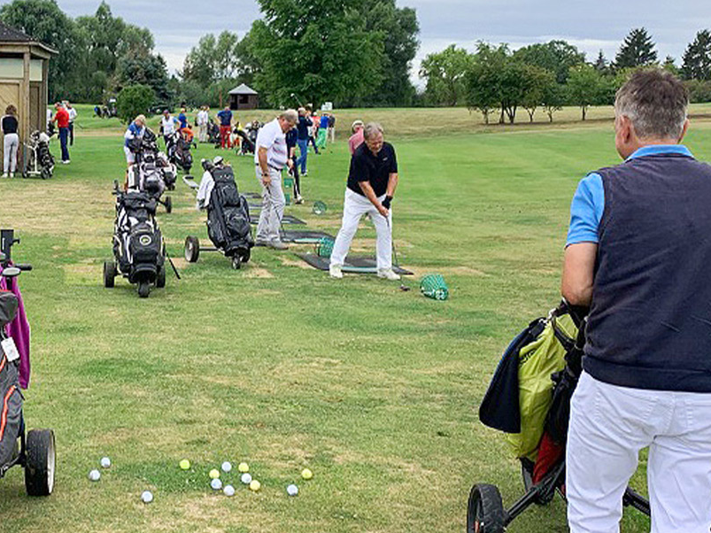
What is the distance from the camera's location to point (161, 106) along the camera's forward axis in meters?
70.6

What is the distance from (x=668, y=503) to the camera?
12.7ft

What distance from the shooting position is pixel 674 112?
13.1 ft

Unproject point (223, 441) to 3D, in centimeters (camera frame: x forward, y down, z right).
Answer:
(683, 108, -82)

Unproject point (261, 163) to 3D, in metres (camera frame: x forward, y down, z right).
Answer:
(16.40, -1.53, -1.39)

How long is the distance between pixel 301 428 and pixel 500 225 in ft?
49.8

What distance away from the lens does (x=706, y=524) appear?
3.88 m

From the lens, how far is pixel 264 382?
8.36 metres

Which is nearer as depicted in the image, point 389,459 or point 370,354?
point 389,459

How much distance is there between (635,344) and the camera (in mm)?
3793

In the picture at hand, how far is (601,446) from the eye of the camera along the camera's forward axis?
3933 mm

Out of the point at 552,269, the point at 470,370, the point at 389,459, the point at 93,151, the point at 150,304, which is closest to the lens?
the point at 389,459

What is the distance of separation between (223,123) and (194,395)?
38465mm

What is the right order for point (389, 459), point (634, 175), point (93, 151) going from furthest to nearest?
point (93, 151)
point (389, 459)
point (634, 175)

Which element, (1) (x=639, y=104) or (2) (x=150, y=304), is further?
(2) (x=150, y=304)

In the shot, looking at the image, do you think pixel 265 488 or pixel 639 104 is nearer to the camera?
pixel 639 104

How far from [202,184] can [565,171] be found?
2184cm

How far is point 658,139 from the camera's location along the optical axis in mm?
4020

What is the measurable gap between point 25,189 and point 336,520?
67.8ft

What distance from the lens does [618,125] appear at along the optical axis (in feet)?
13.4

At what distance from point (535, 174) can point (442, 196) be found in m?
6.90

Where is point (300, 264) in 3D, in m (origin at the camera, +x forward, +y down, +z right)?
(15.14, -0.03, -0.75)

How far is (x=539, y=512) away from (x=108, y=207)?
684 inches
